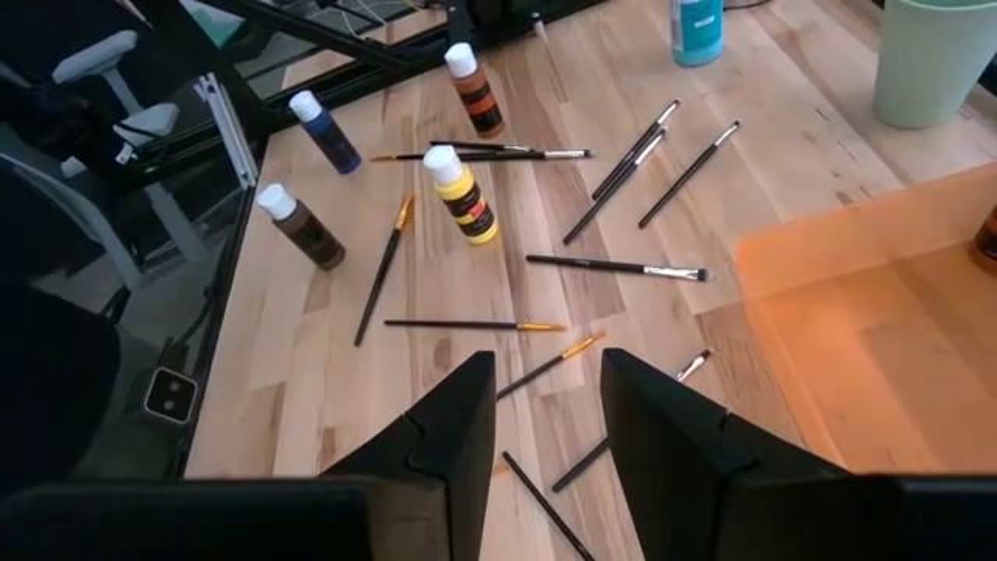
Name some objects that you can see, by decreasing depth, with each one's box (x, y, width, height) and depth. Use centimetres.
1. blue paint bottle: [290, 90, 71, 85]; 54.9 cm
2. brown paint bottle: [444, 42, 61, 97]; 50.7 cm
3. brown paint bottle: [257, 184, 89, 87]; 45.8 cm
4. yellow paint bottle: [424, 145, 74, 100]; 41.6 cm
5. black paintbrush: [525, 254, 184, 28]; 38.4 cm
6. light green cup: [874, 0, 123, 129]; 34.2 cm
7. orange plastic tray: [737, 164, 260, 308]; 32.7 cm

